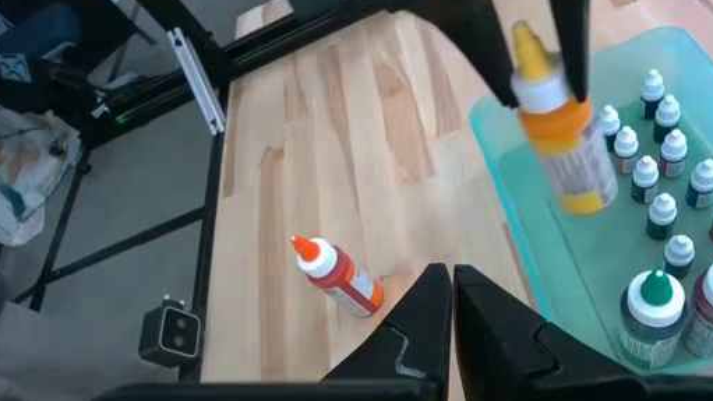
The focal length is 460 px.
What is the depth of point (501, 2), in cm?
57.2
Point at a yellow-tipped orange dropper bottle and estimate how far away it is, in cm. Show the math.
Location: (567, 141)
Opposite edges: (526, 132), (589, 100)
Span in pixels = √((589 − 526)² + (132 − 100)²) = 71 px
Real span ≈ 3.2 cm
Distance = focal length × real span / span in pixels = 460 × 3.2 / 71 = 20.7 cm
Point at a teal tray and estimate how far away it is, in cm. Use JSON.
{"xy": [586, 253], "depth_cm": 36.6}
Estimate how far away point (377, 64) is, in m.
0.597
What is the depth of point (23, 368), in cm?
72.3
